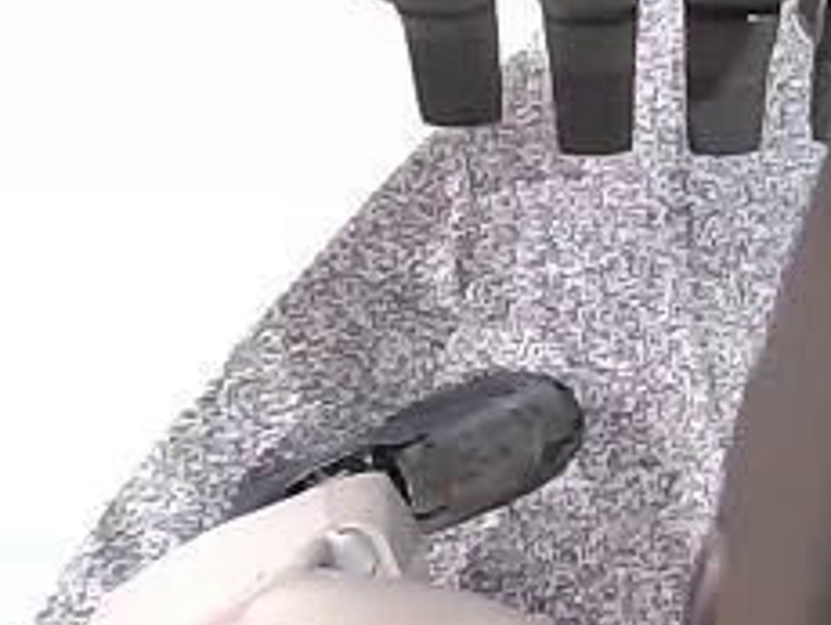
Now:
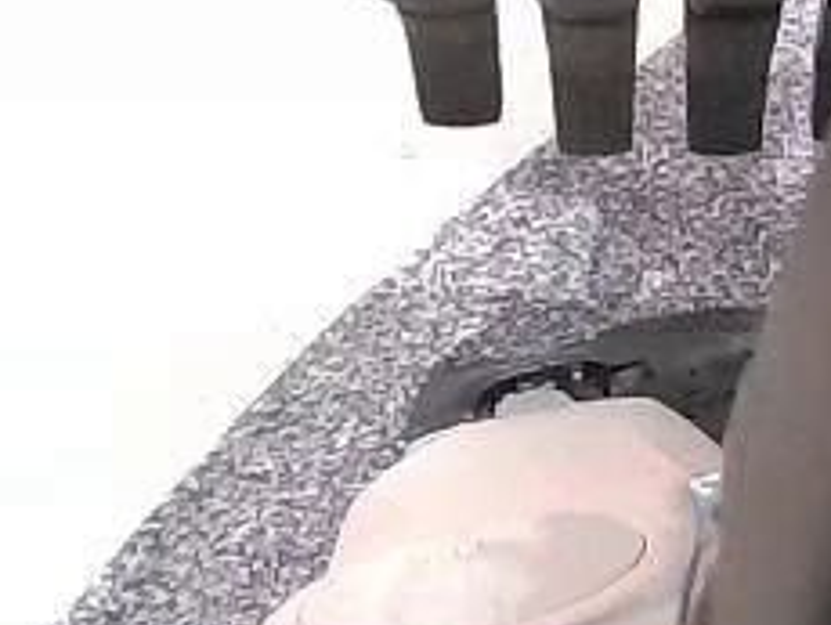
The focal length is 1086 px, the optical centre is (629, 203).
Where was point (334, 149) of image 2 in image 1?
[119, 309]
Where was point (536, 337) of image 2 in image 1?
[328, 436]
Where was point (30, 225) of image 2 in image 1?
out of view
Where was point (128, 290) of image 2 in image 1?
out of view
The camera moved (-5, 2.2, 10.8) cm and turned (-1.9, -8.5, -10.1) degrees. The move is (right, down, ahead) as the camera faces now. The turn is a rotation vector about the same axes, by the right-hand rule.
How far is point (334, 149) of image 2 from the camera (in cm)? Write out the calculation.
In image 1: (119, 309)
Lens distortion: small
Without the rotation = (119, 309) rotated by (1.9, 8.5, 10.1) degrees = (297, 196)
Shift in y = 196 − 149 = 47 px
Pixels from centre = 196 − 203 = -7 px
Depth = (focal length × move down − pixels from centre × move ahead) ÷ shift = (1086 × 2.2 − (-7) × 10.8) ÷ 47 = (2389.2 − (-75.6)) ÷ 47 = 2464.8 ÷ 47 = 52.4 cm
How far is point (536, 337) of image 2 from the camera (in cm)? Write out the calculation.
In image 1: (328, 436)
Lens distortion: small
Without the rotation = (328, 436) rotated by (1.9, 8.5, 10.1) degrees = (465, 352)
Shift in x = 465 − 536 = -71 px
Pixels from centre = 465 − 629 = -164 px
Depth = (focal length × move right − pixels from centre × move ahead) ÷ shift = (1086 × (-5) − (-164) × 10.8) ÷ (-71) = (-5430 − (-1771.2)) ÷ (-71) = -3658.8 ÷ (-71) = 51.5 cm
